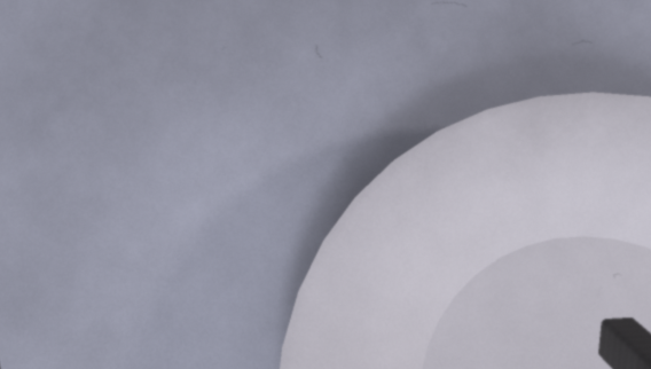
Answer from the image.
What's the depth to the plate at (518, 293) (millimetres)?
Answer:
187 mm.
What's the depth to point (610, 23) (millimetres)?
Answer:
218 mm.
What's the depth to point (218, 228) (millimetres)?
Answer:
198 mm.
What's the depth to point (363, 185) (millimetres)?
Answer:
202 mm.
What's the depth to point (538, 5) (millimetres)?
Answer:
221 mm.
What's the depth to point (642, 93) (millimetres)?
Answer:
211 mm.
